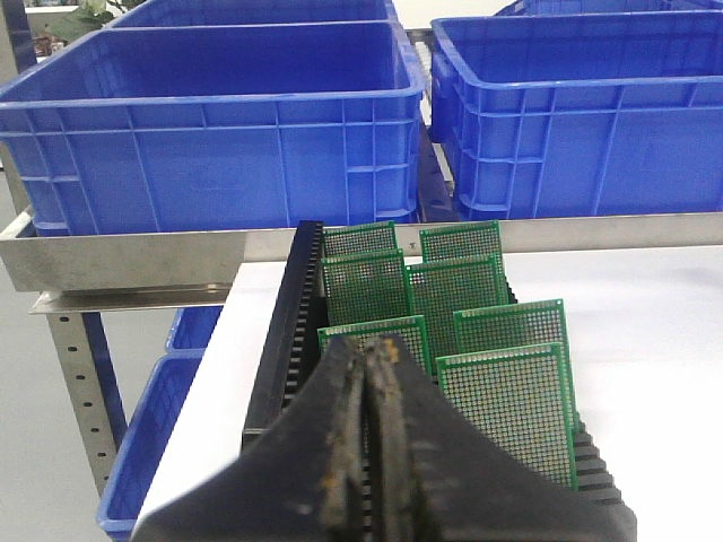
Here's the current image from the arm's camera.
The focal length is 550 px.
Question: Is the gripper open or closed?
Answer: Closed or nearly closed

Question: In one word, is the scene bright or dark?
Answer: Bright

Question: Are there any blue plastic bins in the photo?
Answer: Yes, there are.

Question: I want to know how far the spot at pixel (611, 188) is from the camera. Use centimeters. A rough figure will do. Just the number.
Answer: 59

